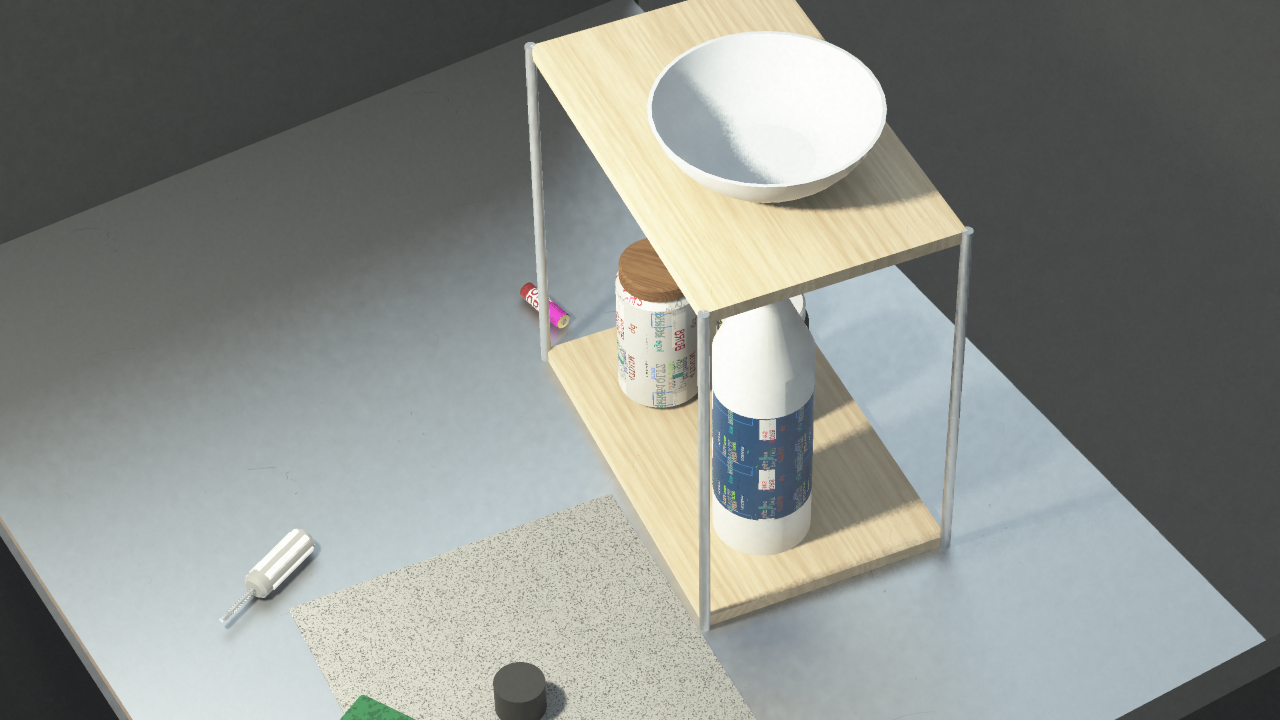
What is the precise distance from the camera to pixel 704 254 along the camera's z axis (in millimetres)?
2287

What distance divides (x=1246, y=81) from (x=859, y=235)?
2187mm

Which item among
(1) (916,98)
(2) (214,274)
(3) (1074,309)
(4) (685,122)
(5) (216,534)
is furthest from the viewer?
(1) (916,98)

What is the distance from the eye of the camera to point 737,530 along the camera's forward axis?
98.43 inches

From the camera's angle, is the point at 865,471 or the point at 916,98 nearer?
the point at 865,471

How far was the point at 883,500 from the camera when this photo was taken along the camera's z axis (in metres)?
2.551

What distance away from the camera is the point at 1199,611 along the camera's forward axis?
2.480m

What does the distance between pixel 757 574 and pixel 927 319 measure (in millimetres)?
322

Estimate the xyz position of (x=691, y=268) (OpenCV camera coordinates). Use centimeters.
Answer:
(3.6, -6.3, 227.7)

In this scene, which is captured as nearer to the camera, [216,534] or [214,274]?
[216,534]

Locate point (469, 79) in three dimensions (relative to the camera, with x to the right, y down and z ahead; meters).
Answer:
(-0.152, -0.250, 2.934)

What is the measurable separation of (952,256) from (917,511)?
1.623m

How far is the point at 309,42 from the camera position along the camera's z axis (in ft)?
9.319

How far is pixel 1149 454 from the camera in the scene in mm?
3889

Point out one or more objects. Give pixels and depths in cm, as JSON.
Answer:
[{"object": "battery", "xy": [554, 308], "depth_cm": 270.4}, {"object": "cap", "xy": [520, 692], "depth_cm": 239.8}]

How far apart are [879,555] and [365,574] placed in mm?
393

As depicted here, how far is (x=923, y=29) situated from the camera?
4.454 meters

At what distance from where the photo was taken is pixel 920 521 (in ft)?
8.316
